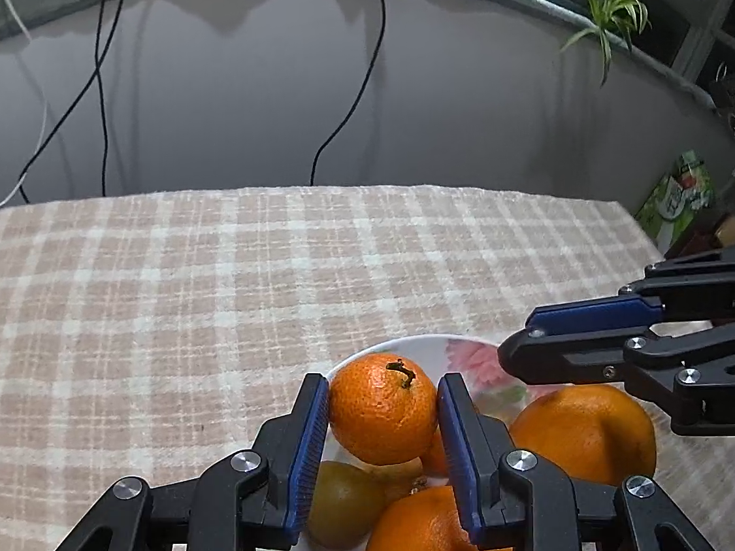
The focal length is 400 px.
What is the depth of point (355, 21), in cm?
34.5
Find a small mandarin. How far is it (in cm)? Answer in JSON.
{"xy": [383, 411], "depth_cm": 11.1}
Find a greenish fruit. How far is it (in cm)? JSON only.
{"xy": [343, 495], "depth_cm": 12.6}
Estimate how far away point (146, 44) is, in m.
0.29
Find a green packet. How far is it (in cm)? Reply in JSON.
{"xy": [676, 197], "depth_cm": 66.1}
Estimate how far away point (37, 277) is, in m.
0.19
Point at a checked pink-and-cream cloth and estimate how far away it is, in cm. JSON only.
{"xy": [98, 305], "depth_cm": 19.4}
